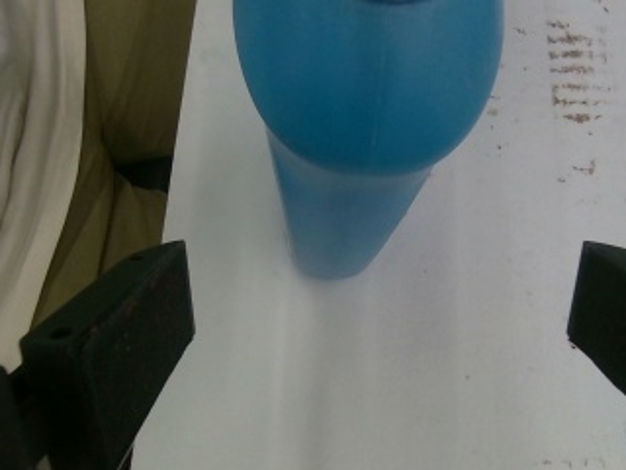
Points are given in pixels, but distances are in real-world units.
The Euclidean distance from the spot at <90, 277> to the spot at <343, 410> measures two hundred four millimetres.
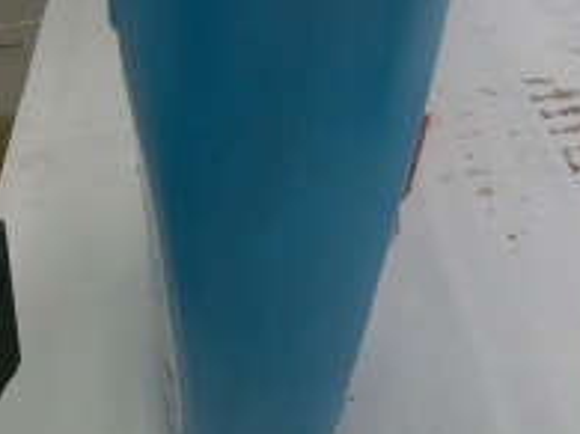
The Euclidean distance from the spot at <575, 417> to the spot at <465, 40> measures one hundred ninety-one millimetres.
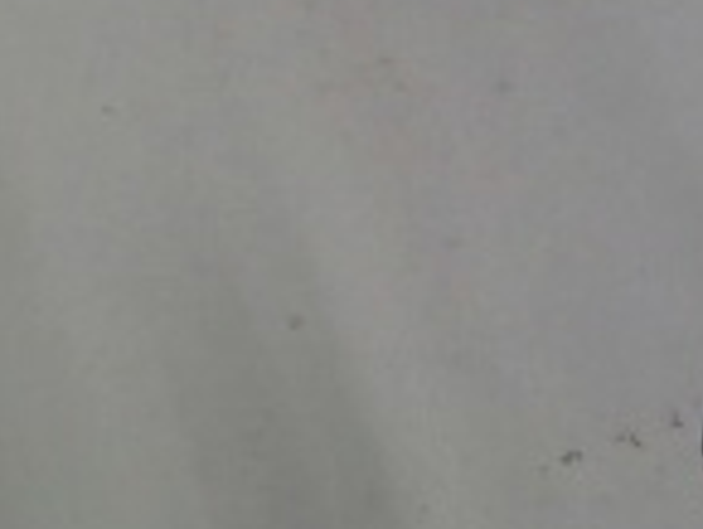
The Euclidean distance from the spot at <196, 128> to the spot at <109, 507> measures seventy-eight millimetres.
